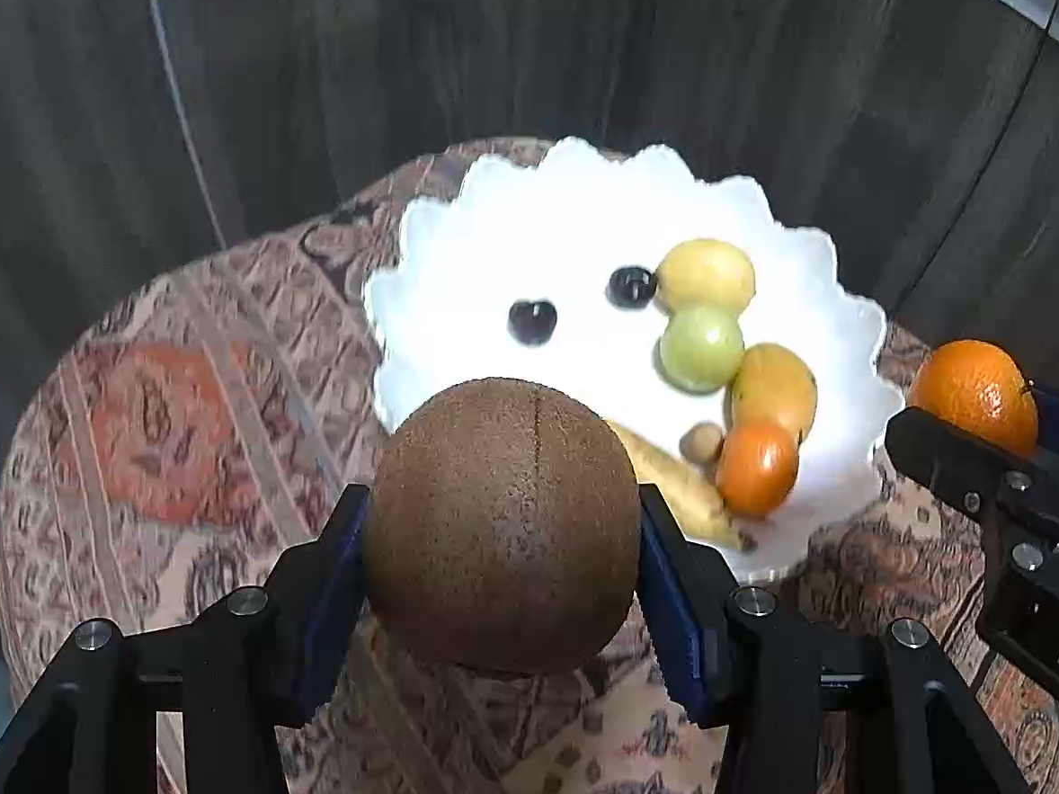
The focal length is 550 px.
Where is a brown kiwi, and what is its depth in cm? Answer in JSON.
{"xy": [501, 526], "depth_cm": 8.6}
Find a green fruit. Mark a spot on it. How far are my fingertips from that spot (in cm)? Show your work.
Where the fingertips would meet: at (498, 498), depth ~ 13.1 cm
Green fruit: at (700, 349), depth ~ 27.9 cm
Ahead = object depth - fingertip depth = 27.9 - 13.1 = 14.8 cm
Right of the fingertips ~ 10.6 cm
Down from the fingertips ~ -3.7 cm
Total distance = sqrt(ahead**2 + right**2 + down**2) = sqrt(14.8**2 + 10.6**2 + (-3.7)**2) = 18.6 cm
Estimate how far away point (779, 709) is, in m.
0.052
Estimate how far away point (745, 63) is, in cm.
41.5
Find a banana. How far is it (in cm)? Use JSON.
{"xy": [673, 477], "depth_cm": 24.1}
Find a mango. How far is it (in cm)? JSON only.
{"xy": [773, 385], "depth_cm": 26.5}
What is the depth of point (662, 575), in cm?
8.5
